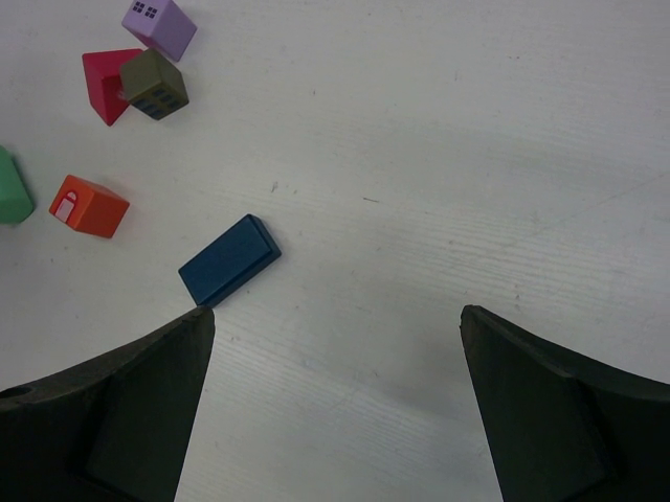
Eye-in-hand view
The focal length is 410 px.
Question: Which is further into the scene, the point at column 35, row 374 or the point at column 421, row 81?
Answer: The point at column 35, row 374.

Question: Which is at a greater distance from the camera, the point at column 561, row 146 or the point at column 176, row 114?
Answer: That would be the point at column 176, row 114.

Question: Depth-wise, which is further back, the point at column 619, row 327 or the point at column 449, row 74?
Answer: The point at column 449, row 74 is further away.

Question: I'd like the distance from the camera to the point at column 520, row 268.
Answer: The depth is 8.2 inches.

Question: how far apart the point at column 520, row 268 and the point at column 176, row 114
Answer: Best guess: 9.7 inches.

